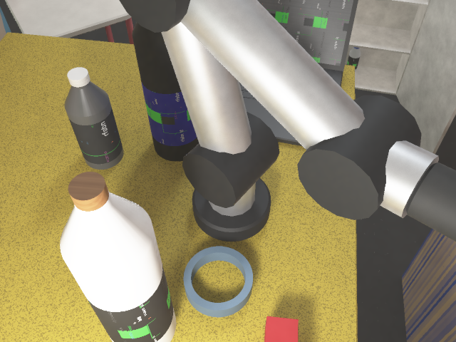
camera range to the bottle at (92, 121)	70 cm.
nearer to lens (pixel (422, 130) / pixel (25, 178))	Pixel (25, 178).
estimated 3D distance, pixel (25, 178) to the bottle at (92, 121)	18 cm.
farther of pixel (158, 294) and pixel (174, 220)	Pixel (174, 220).
pixel (122, 335) distance from viewpoint	53 cm.
